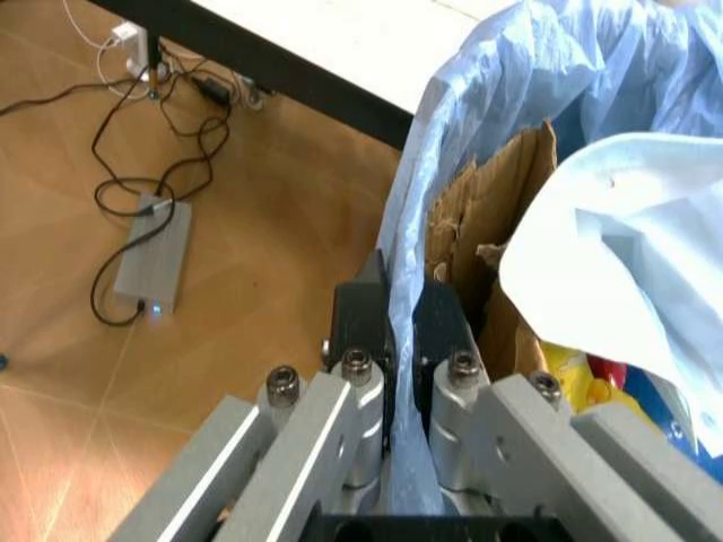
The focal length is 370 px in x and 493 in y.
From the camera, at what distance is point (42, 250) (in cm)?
91.2

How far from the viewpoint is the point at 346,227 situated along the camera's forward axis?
4.307ft

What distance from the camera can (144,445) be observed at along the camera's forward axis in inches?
32.20

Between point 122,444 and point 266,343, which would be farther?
point 266,343

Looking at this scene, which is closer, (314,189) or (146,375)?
(146,375)

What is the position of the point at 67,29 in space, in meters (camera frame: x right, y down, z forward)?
(-0.987, -0.622, 1.237)

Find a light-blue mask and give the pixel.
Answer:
[632, 226]

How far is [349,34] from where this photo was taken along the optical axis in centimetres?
32.8

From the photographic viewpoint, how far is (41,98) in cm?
109.0

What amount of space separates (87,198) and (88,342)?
1.104 feet

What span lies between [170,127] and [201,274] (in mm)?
452

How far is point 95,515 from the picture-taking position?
2.419 feet

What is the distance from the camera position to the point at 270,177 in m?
1.28

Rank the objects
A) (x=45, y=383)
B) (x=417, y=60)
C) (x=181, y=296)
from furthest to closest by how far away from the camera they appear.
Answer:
(x=181, y=296) → (x=45, y=383) → (x=417, y=60)

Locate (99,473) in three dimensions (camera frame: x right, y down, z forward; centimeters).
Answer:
(-54.4, 31.7, 76.8)

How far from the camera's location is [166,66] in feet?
4.11

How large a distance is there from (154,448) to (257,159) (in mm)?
772

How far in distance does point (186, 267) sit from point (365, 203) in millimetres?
656
